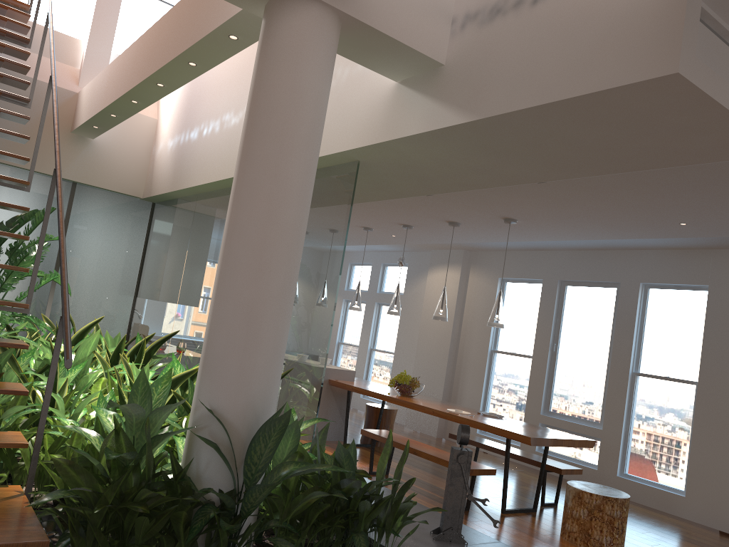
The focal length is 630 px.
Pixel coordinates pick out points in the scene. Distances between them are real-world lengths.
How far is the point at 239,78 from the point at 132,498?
3517mm

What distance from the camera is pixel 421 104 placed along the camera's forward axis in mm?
2996

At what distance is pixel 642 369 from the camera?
22.8 feet

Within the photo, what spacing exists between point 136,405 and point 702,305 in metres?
6.13

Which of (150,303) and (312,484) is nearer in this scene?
(312,484)

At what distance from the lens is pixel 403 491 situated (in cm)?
278

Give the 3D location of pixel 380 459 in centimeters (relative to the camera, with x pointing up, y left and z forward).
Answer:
(-85, -7, 287)

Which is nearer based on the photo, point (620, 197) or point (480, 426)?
point (620, 197)

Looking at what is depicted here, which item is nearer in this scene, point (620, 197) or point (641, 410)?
point (620, 197)

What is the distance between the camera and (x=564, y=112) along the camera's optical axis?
2450 mm

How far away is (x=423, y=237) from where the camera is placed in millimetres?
7529

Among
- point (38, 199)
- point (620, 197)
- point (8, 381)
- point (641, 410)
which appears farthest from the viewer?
point (641, 410)

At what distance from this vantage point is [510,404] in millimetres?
8229

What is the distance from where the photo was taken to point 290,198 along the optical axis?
8.09 feet

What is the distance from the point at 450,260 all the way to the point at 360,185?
5267mm

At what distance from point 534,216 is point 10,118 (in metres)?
4.08

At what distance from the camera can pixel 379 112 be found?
128 inches

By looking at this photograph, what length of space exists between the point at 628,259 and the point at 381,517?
5.49 m

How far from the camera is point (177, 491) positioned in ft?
7.39

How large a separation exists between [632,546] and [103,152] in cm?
578

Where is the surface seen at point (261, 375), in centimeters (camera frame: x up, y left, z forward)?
(-39, 39, 241)

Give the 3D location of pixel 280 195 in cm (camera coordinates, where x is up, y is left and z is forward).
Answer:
(30, 33, 244)

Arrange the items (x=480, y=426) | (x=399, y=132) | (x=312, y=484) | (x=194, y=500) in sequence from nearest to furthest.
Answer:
(x=194, y=500)
(x=312, y=484)
(x=399, y=132)
(x=480, y=426)
